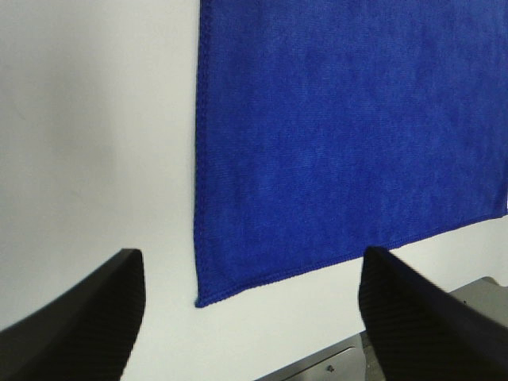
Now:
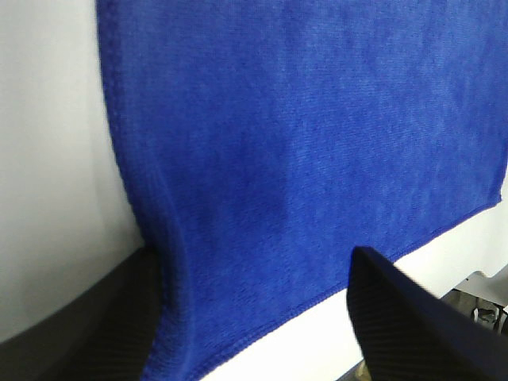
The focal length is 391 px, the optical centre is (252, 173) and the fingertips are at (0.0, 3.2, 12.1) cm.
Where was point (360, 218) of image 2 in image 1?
[367, 205]
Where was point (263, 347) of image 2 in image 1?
[292, 283]
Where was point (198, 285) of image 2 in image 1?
[248, 229]
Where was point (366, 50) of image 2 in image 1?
[367, 82]
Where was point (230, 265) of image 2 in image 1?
[269, 220]
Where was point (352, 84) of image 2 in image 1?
[357, 105]
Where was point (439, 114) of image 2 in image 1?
[435, 132]
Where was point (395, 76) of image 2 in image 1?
[393, 101]
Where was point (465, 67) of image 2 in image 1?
[458, 96]
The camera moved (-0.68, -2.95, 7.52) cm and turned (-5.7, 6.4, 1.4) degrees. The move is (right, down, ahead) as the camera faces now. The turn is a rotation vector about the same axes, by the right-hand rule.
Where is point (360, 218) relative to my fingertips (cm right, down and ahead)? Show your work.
Same point in image 1: (367, 205)
Lens distortion: small
With the camera's turn undone = (367, 205) rotated by (5.7, -6.4, -1.4) degrees = (321, 163)
Disparity in y = 163 − 218 = -55 px
Pixels from centre = 163 − 173 = -10 px
Depth = (focal length × move down − pixels from centre × move ahead) ÷ disparity = (391 × (-2.95) − (-10) × 7.52) ÷ (-55) = (-1153.45 − (-75.2)) ÷ (-55) = -1078.25 ÷ (-55) = 19.6 cm
Right of the camera = (x − centre x) × depth ÷ focal length = (360 − 252) × 19.6 ÷ 391 = 5.4 cm
Down from the camera = (y − centre y) × depth ÷ focal length = (218 − 173) × 19.6 ÷ 391 = 2.3 cm
Offset = (right, down, depth) − fingertips = (5.4, 2.3, 19.6) − (0.0, 3.2, 12.1) = (5.4, -0.9, 7.5) cm
Would closing now pinch that exact spot? no
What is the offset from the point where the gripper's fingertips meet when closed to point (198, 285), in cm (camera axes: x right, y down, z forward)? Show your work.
Same point in image 1: (248, 229)
Lens distortion: small
With the camera's turn undone = (248, 229) rotated by (5.7, -6.4, -1.4) degrees = (205, 191)
Disparity in y = 191 − 285 = -94 px
Pixels from centre = 191 − 173 = 18 px
Depth = (focal length × move down − pixels from centre × move ahead) ÷ disparity = (391 × (-2.95) − 18 × 7.52) ÷ (-94) = (-1153.45 − 135.36) ÷ (-94) = -1288.81 ÷ (-94) = 13.7 cm
Right of the camera = (x − centre x) × depth ÷ focal length = (198 − 252) × 13.7 ÷ 391 = -1.9 cm
Down from the camera = (y − centre y) × depth ÷ focal length = (285 − 173) × 13.7 ÷ 391 = 3.9 cm
Offset = (right, down, depth) − fingertips = (-1.9, 3.9, 13.7) − (0.0, 3.2, 12.1) = (-1.9, 0.7, 1.6) cm
Would closing now pinch that exact spot? maybe
